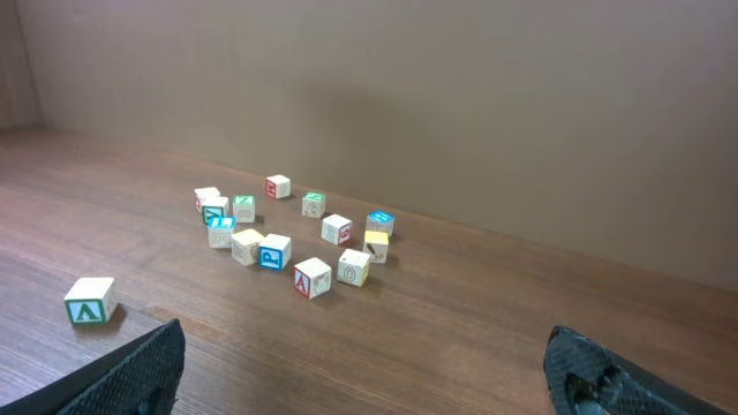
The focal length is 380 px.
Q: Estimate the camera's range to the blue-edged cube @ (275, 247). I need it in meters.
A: 0.435 m
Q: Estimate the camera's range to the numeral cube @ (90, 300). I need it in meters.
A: 0.324 m
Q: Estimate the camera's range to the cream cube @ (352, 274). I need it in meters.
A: 0.428 m
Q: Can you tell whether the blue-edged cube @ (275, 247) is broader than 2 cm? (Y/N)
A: Y
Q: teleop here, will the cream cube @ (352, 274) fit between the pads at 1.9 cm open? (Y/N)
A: N
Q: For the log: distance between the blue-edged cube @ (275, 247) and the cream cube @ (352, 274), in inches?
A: 3.8 in
